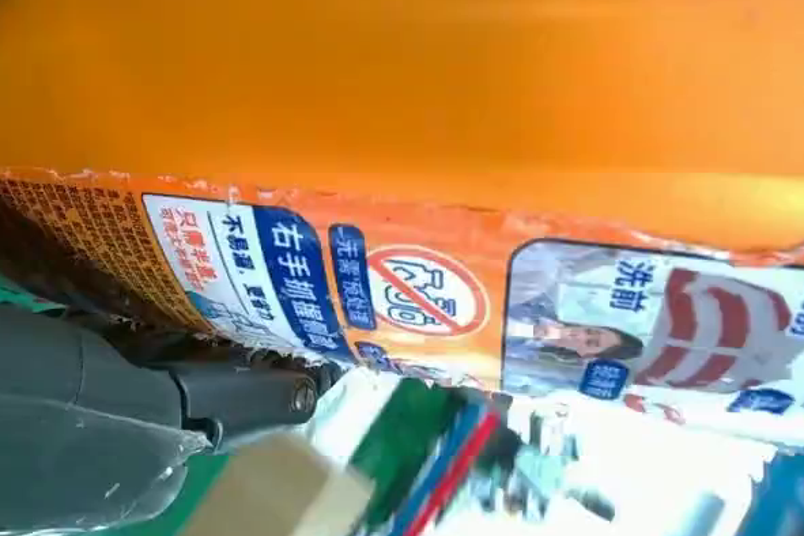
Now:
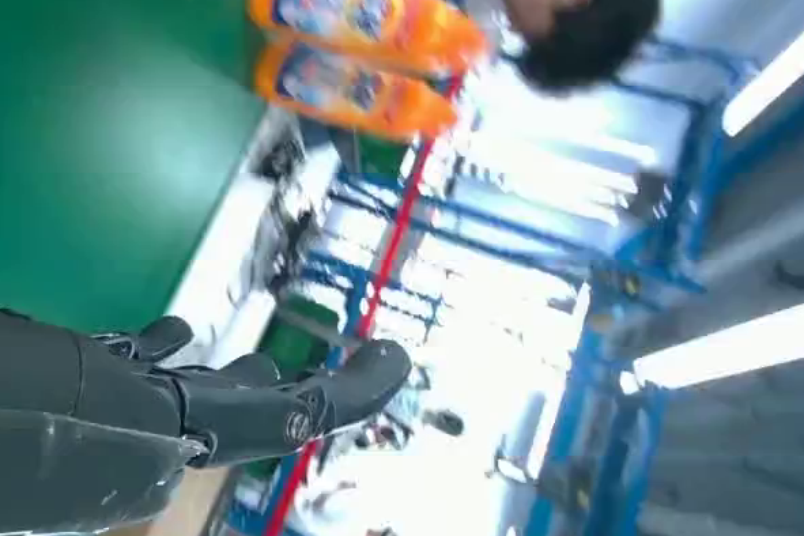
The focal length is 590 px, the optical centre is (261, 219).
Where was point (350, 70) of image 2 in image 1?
hidden
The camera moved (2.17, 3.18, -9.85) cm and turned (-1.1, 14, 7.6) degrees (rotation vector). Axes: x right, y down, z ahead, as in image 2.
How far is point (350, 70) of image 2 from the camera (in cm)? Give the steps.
Same point in image 1: hidden, so can't triangulate
Estimated depth ≈ 80.1 cm
